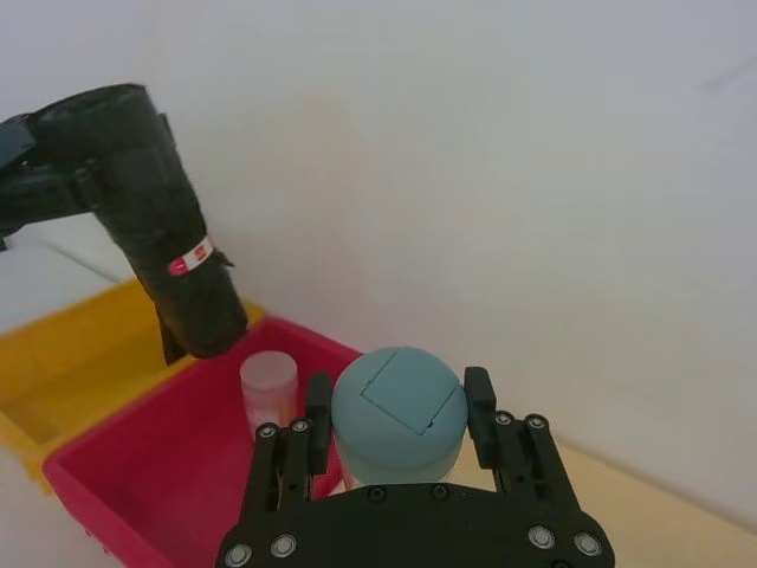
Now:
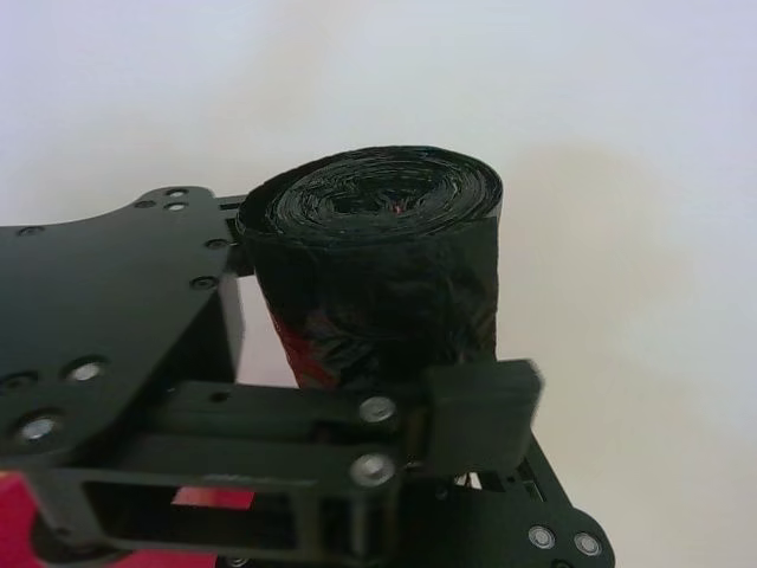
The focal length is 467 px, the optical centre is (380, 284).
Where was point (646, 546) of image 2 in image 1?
[630, 421]
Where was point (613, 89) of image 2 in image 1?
[574, 77]
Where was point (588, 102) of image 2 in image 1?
[558, 87]
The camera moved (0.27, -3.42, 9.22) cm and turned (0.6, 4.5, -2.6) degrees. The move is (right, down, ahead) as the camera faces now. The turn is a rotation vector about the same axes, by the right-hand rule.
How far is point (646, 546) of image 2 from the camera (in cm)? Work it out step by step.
In image 1: (630, 421)
Lens distortion: small
Corrected for the turn = (630, 421) rotated by (-0.6, -4.5, 2.6) degrees = (579, 431)
Parallax in y = 431 - 546 = -115 px
Pixels from centre = 431 - 284 = 147 px
Depth = (focal length × move down - pixels from centre × move ahead) / parallax = (467 × (-3.42) - 147 × 9.22) / (-115) = (-1597.14 - 1355.34) / (-115) = -2952.48 / (-115) = 25.7 cm
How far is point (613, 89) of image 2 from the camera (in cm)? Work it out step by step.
In image 1: (574, 77)
Lens distortion: small
Corrected for the turn = (574, 77) rotated by (-0.6, -4.5, 2.6) degrees = (540, 97)
Parallax in x = 540 - 613 = -73 px
Pixels from centre = 540 - 380 = 160 px
Depth = (focal length × move right - pixels from centre × move ahead) / parallax = (467 × 0.27 - 160 × 9.22) / (-73) = (126.09 - 1475.2) / (-73) = -1349.11 / (-73) = 18.5 cm
